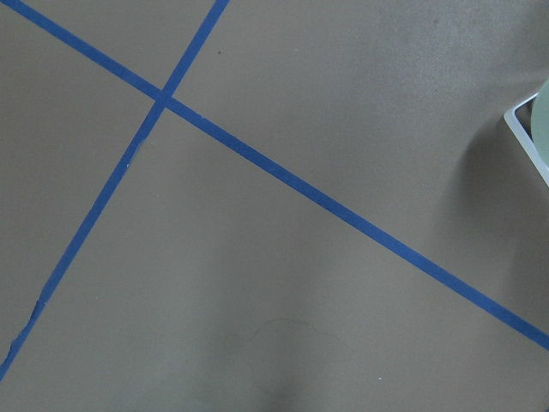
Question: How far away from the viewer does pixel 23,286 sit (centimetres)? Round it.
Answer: about 34 cm

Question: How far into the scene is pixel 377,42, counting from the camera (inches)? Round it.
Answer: about 12 in

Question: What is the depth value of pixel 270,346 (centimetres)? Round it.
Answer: about 32 cm

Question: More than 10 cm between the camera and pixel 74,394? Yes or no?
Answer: yes

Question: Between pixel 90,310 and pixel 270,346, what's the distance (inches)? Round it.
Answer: about 6 in

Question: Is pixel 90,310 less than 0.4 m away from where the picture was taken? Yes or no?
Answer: yes

